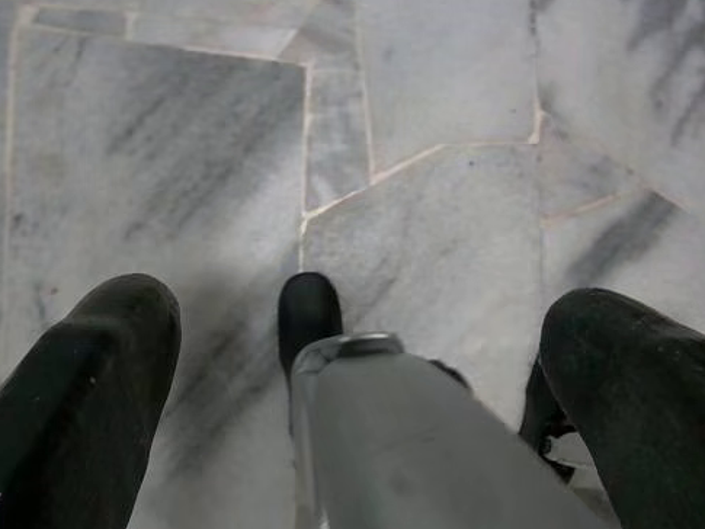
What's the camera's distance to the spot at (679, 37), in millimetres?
696

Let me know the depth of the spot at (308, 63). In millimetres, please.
643

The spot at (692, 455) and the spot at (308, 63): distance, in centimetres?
63.0

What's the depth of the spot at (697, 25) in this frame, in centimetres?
69.9

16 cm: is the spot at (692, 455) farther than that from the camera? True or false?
False.

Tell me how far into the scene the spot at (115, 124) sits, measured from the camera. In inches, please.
24.4

